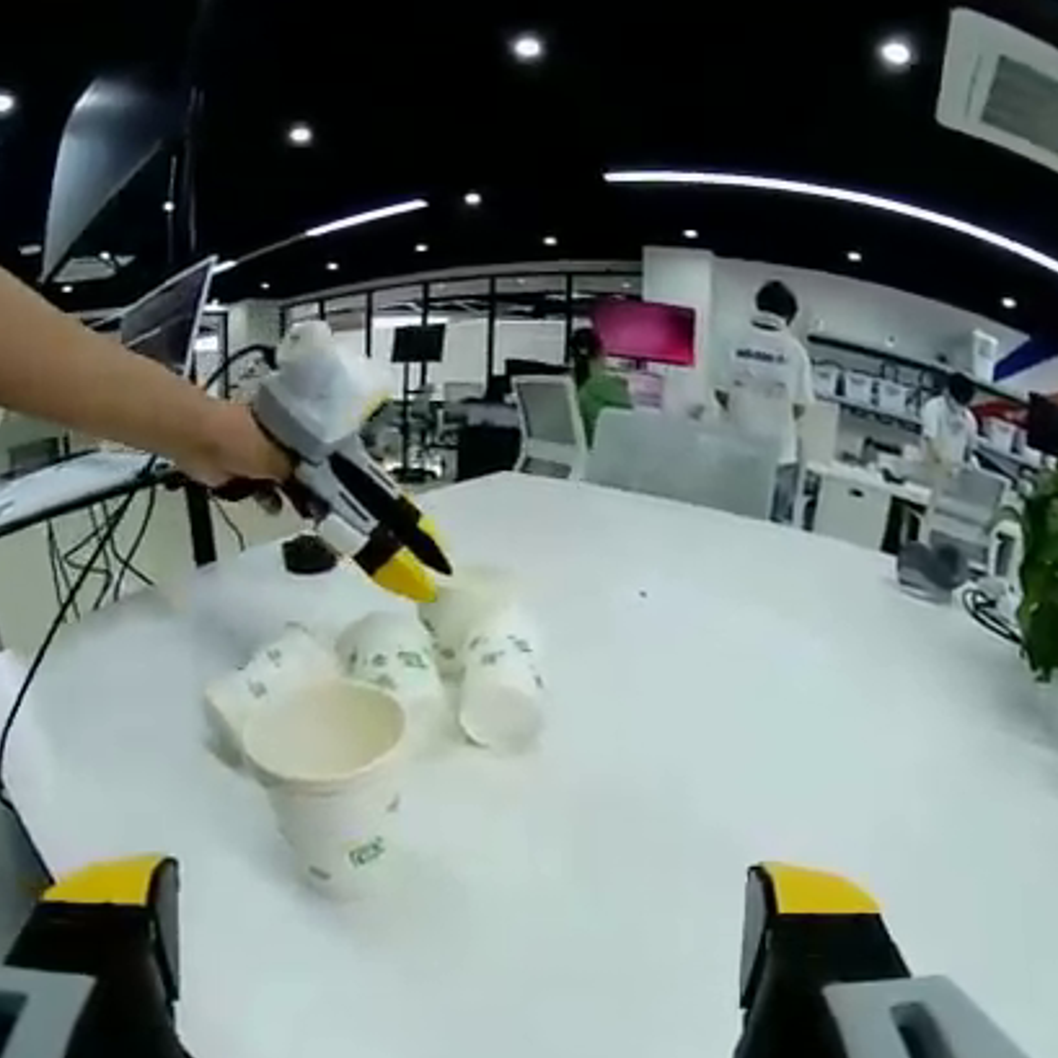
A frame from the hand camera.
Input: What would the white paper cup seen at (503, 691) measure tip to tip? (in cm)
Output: End to end, the white paper cup seen at (503, 691) spans about 9.7 cm.
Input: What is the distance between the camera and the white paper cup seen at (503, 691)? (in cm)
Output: Along the camera's viewing axis, the white paper cup seen at (503, 691) is 34.0 cm out.
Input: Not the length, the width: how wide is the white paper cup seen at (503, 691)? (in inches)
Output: The width across the white paper cup seen at (503, 691) works out to 2.0 in.
